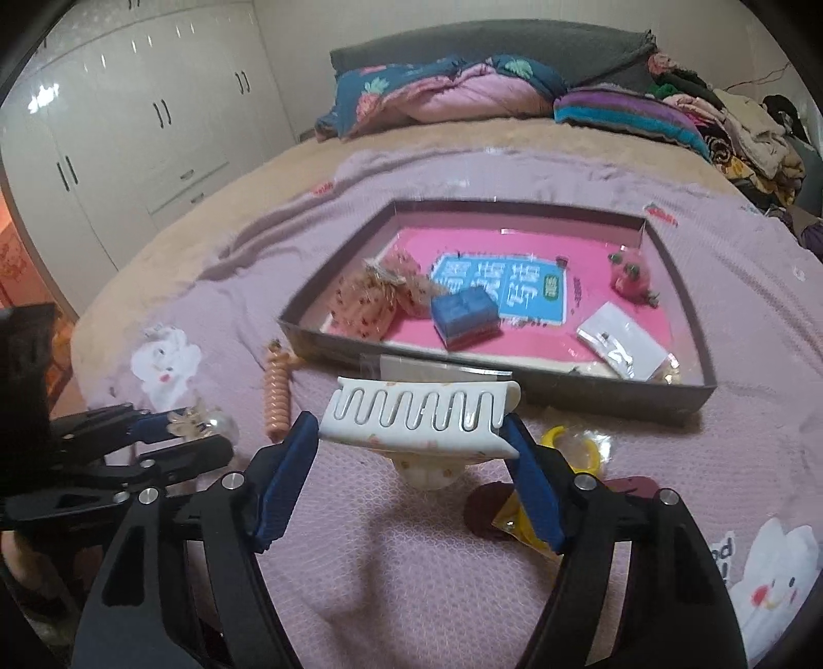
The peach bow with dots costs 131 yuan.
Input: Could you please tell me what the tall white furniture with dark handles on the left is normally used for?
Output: Storing clothes and belongings
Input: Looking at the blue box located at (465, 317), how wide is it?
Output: 4.7 centimeters
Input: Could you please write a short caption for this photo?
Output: A gripper holds a pale object above a bed, in front of a shallow box of small items.
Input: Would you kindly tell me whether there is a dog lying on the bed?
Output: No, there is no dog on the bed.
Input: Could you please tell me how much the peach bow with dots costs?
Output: The peach bow with dots costs 131 yuan.
